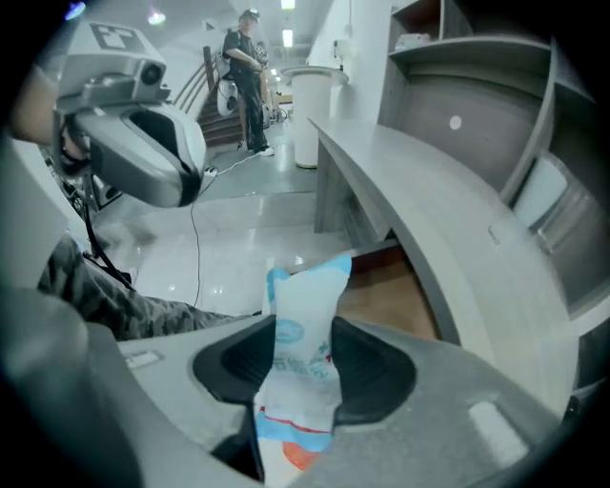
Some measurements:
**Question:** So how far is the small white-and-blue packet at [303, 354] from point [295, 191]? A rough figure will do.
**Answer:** 961 mm.

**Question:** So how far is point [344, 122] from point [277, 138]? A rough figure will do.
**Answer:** 2060 mm.

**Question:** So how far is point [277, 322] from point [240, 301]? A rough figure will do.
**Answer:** 859 mm.

